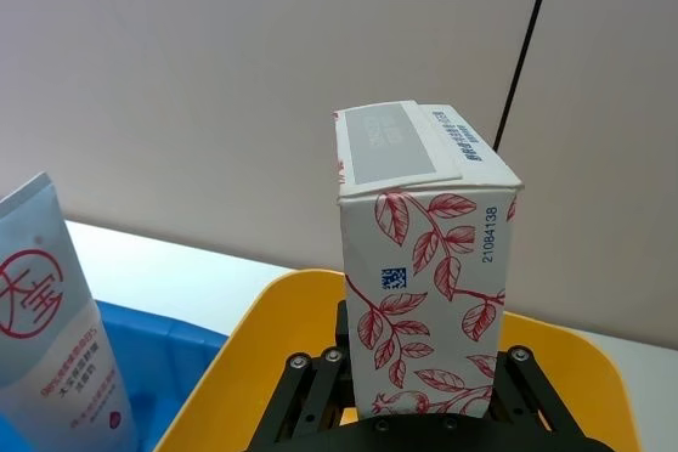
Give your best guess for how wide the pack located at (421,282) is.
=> about 3.5 cm
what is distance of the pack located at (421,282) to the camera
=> about 10.5 cm
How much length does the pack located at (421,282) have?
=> about 8.6 cm
